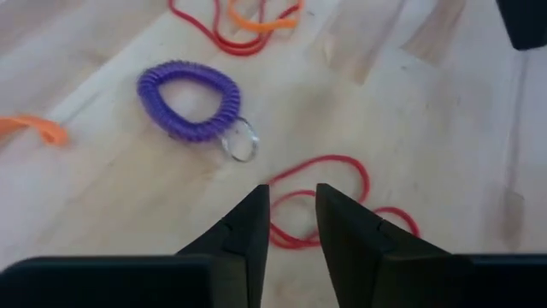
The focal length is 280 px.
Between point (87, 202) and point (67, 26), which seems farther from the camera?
point (67, 26)

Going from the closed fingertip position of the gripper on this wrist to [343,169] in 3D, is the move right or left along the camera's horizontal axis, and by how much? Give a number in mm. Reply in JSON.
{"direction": "right", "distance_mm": 27}

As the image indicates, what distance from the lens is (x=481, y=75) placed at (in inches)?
7.65

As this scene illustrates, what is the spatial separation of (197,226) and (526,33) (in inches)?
6.27

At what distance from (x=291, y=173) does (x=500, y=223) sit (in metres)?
0.117

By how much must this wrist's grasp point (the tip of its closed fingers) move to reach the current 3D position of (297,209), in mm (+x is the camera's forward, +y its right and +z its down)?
(27, 2, 9)

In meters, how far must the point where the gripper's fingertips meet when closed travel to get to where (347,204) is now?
0.027

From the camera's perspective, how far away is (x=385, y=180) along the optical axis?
149 mm

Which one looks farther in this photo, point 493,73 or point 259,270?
point 493,73

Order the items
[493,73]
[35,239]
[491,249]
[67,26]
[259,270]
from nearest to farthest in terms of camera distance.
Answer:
[259,270] < [35,239] < [491,249] < [67,26] < [493,73]

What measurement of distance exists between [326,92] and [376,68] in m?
0.044

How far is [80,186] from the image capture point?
126 millimetres

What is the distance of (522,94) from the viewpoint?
0.192 m

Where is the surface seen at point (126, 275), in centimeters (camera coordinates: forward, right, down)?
(3.3, -1.8, 1.5)

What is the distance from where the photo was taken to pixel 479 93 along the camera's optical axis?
0.613ft

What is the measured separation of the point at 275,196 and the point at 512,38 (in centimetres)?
12.2

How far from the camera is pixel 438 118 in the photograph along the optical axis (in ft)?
0.567

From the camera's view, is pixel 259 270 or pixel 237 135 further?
pixel 237 135

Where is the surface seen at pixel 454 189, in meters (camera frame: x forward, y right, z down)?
(0.153, 0.101, 0.020)

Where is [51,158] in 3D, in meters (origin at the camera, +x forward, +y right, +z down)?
(0.130, -0.104, 0.003)

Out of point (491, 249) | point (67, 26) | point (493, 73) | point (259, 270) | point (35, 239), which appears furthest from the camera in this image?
point (493, 73)

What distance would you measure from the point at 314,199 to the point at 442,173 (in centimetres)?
7.8

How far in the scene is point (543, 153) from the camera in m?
0.172

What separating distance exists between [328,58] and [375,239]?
0.142m

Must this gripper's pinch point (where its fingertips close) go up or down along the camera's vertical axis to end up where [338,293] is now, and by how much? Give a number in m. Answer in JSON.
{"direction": "down", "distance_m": 0.024}

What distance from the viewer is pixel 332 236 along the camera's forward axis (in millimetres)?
87

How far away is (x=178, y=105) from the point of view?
151 millimetres
